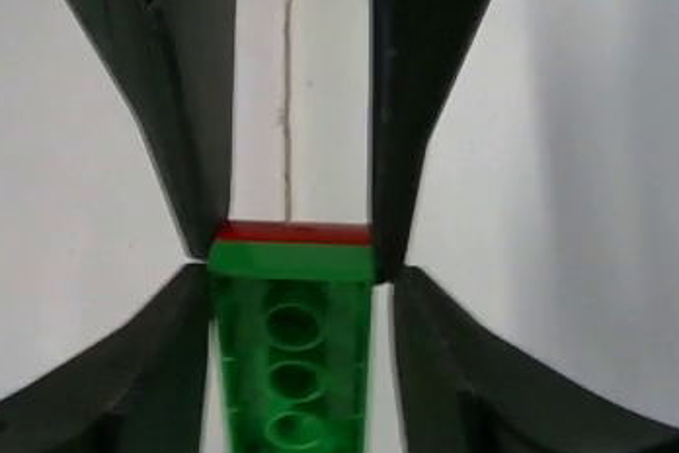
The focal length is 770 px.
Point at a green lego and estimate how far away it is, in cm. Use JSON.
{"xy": [289, 297], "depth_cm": 15.2}
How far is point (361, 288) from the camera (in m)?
0.149
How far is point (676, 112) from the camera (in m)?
0.311
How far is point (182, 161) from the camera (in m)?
0.138
